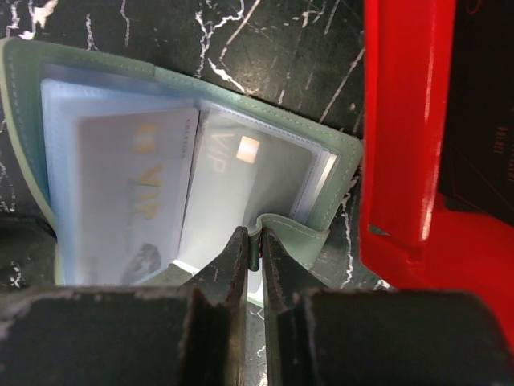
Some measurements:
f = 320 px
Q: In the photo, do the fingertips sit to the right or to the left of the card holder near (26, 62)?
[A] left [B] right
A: [B] right
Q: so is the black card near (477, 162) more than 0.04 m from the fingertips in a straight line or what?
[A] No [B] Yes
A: [B] Yes
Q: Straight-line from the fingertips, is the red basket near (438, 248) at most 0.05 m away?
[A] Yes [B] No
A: [B] No
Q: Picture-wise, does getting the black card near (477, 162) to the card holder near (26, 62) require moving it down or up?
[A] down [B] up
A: [B] up
